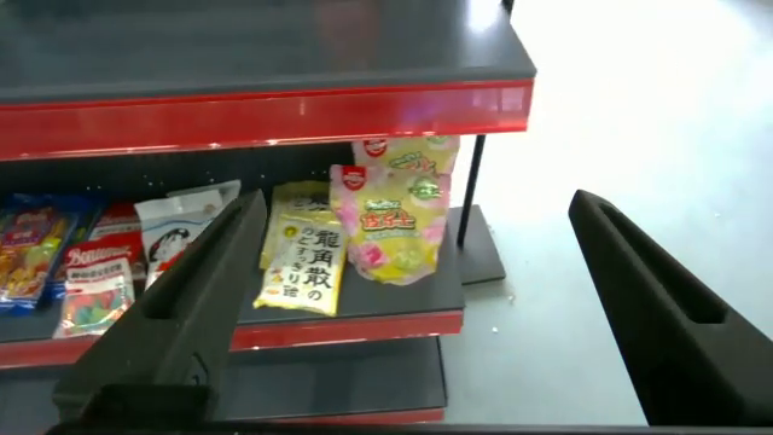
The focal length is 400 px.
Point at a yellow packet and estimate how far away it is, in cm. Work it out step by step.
Position in the image: (388, 201)
Endpoints: (341, 220), (442, 232)
Apparent size = sqrt((442 - 341)^2 + (232 - 220)^2) = 102 px
Real size: about 15.1 cm
Distance from the camera = focal length * real size / apparent size = 400 * 15.1 / 102 = 59.2 cm
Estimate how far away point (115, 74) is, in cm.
31.2
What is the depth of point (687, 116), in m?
1.599
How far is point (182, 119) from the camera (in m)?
0.297
